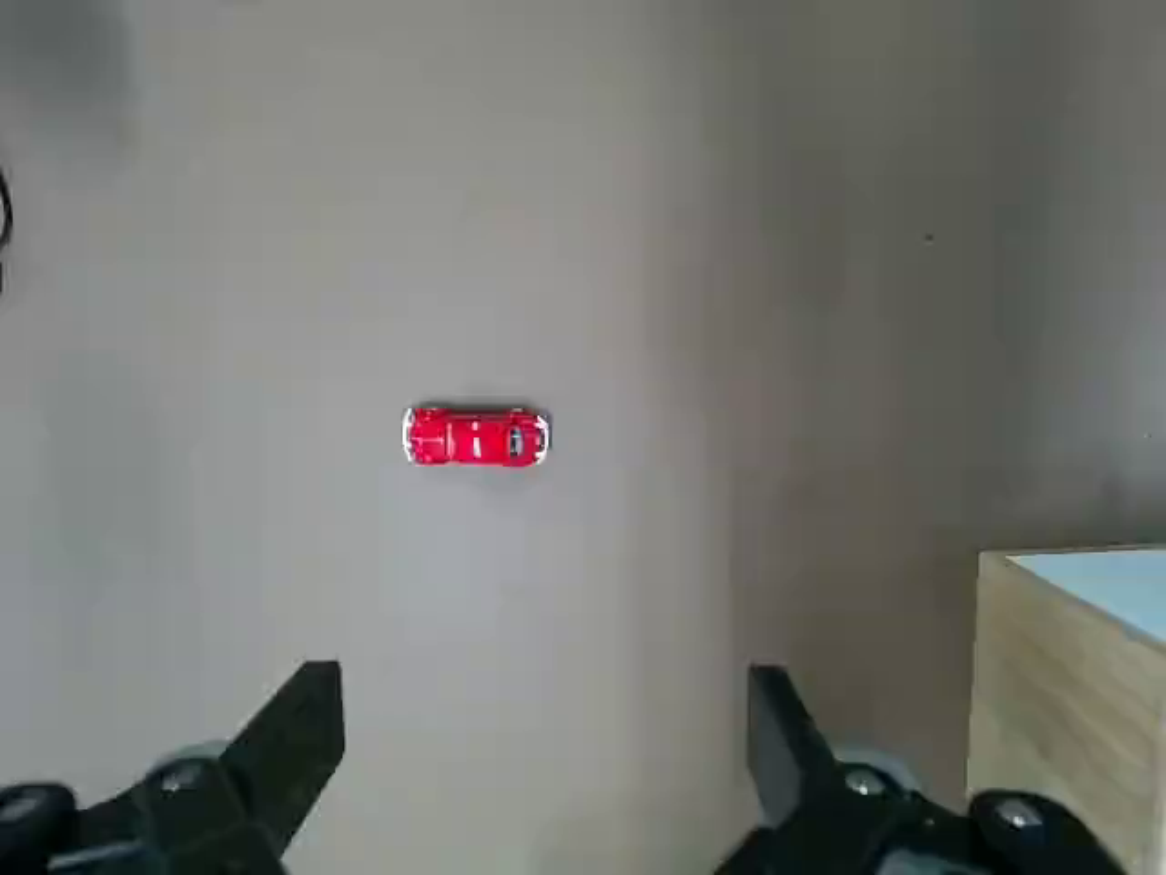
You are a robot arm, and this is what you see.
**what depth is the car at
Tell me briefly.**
In camera coordinates, the car has a depth of 55.9 cm.

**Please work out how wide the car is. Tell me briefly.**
The real-world width of the car is close to 4.8 cm.

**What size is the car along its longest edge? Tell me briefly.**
The object referred to as the car is roughly 11.8 cm long.

